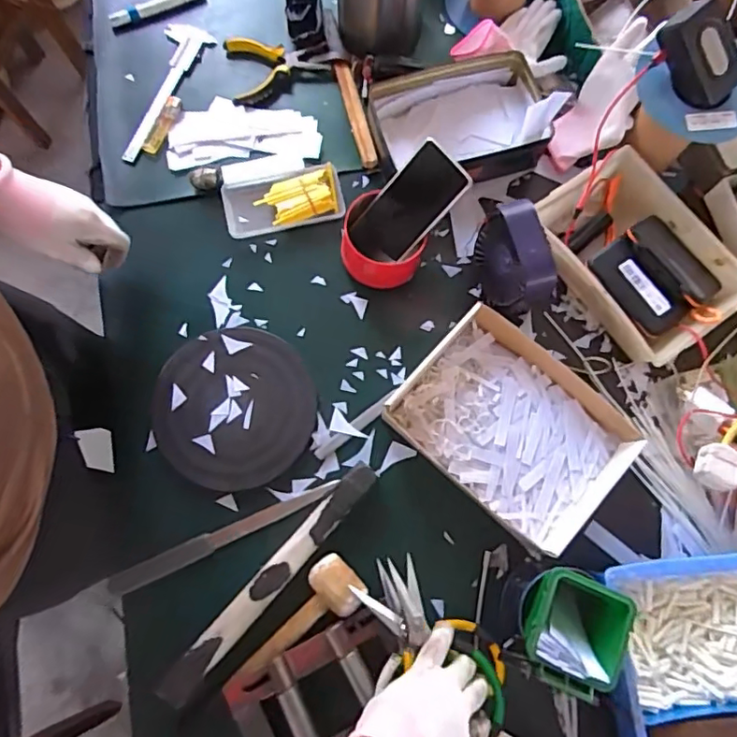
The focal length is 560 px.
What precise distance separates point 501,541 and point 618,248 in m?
0.388

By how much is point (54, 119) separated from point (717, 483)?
2115 millimetres

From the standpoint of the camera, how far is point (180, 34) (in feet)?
2.688

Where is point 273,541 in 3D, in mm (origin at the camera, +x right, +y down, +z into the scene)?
(-111, 203, 654)

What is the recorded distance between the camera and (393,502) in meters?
0.664

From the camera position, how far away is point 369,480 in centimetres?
63.5

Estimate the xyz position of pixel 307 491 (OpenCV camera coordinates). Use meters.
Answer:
(-0.073, 0.147, 0.667)

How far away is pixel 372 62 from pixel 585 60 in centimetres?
30.0

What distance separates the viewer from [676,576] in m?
0.578

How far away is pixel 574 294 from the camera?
728 mm

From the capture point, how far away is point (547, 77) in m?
0.798

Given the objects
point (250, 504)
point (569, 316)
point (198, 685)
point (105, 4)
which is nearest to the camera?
point (198, 685)

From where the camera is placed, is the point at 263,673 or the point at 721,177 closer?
the point at 263,673

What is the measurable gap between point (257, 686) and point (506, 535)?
0.318 metres

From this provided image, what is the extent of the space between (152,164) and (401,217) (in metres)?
0.571

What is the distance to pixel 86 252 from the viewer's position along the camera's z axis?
0.600 metres

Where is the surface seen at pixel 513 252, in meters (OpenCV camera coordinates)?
(0.169, -0.137, 0.655)

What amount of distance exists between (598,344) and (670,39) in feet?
1.156

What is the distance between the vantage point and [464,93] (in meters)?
0.777

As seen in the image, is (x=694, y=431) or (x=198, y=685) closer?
(x=198, y=685)

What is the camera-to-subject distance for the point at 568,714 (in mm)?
617

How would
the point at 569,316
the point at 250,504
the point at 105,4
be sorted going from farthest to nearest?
1. the point at 105,4
2. the point at 569,316
3. the point at 250,504

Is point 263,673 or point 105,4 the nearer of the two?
point 263,673
